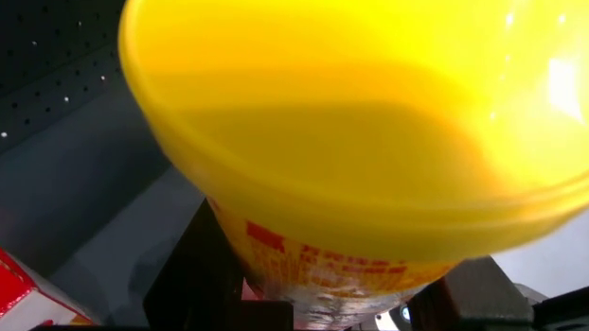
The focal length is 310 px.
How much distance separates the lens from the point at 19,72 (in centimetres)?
32.3

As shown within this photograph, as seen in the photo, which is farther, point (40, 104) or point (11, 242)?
point (40, 104)

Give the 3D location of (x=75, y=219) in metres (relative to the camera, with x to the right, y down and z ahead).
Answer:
(-0.215, 0.053, 0.302)

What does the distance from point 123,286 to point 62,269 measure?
0.188 feet

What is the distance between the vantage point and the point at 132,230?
0.304 m

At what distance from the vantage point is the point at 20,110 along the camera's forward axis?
1.105 ft

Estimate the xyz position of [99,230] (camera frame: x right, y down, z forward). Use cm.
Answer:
(-18.9, 6.3, 30.0)

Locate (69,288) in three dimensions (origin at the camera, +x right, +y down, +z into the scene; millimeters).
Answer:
(-194, 106, 263)

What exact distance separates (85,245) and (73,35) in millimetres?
239

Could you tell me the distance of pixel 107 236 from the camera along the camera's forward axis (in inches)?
11.68

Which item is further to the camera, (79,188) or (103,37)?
(103,37)

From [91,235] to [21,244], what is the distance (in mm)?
57

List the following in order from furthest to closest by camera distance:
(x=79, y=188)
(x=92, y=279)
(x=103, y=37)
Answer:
(x=103, y=37), (x=79, y=188), (x=92, y=279)

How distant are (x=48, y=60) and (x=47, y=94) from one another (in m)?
0.039

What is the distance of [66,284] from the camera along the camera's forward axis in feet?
0.870

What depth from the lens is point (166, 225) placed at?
0.313 metres

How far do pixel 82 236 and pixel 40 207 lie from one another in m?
0.058

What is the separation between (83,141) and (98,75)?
9.9 cm

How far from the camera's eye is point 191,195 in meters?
0.339

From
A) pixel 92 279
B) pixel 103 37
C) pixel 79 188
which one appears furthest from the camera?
pixel 103 37

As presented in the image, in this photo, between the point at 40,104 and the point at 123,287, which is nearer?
the point at 123,287

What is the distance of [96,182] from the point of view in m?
0.330

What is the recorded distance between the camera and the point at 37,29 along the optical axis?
0.321m
